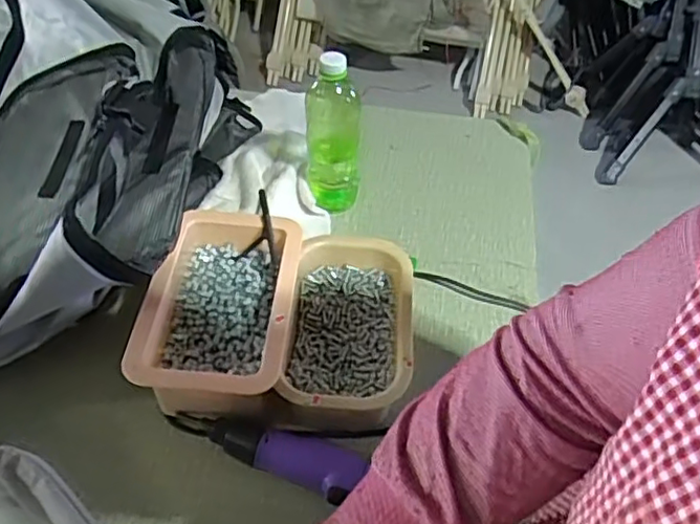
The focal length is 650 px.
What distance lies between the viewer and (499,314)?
74.4cm

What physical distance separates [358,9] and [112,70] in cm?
187.5

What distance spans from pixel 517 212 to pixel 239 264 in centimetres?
38.1

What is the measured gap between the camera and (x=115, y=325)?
72.9 cm

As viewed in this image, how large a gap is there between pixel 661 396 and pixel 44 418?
617 mm

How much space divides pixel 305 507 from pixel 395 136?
22.13 inches

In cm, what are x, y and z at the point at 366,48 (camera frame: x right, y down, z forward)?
(6.3, -83.3, 249.7)

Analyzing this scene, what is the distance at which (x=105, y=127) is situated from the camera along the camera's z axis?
1.961ft

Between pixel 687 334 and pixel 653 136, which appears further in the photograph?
pixel 653 136

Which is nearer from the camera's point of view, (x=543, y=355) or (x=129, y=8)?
(x=543, y=355)

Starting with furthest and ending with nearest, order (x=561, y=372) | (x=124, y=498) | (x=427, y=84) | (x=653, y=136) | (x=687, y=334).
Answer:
1. (x=427, y=84)
2. (x=653, y=136)
3. (x=124, y=498)
4. (x=561, y=372)
5. (x=687, y=334)

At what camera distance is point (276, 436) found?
0.59 metres

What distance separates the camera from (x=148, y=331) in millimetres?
605

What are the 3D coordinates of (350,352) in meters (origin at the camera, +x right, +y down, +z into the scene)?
(0.001, 0.092, 0.670)

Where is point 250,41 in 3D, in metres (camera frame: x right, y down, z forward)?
(-0.420, -0.936, 2.722)

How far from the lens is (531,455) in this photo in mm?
347

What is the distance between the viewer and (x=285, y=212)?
83.0 cm

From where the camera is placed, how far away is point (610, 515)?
24.3 cm

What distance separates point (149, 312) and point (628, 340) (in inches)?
17.40

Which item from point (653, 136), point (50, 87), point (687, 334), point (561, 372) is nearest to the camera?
point (687, 334)

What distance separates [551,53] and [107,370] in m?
2.48

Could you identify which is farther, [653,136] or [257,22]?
[257,22]

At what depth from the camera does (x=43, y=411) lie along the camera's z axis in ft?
2.22
